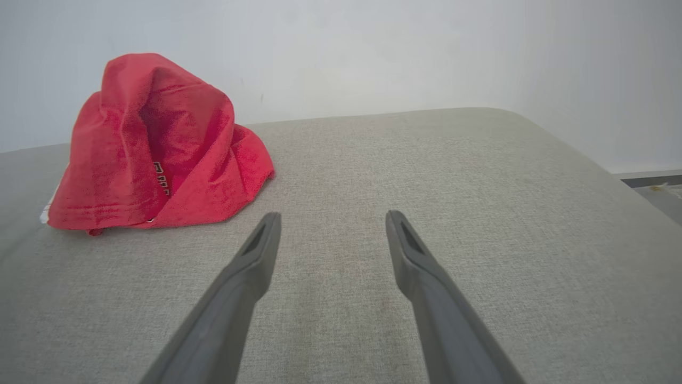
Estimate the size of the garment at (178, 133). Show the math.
Actual size ≈ 13.3 cm
Edges: (150, 227), (196, 77)
Apparent size = √((196 − 150)² + (227 − 77)²) = 157 px
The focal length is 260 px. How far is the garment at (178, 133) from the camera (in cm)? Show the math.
Distance from the camera = focal length × actual size / apparent size = 260 × 13.3 / 157 = 22.0 cm
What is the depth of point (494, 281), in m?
0.18
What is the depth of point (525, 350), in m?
0.15
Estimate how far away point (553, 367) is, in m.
0.14
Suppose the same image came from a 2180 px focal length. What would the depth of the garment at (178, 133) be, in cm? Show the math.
Distance from the camera = focal length × actual size / apparent size = 2180 × 13.3 / 157 = 184.7 cm
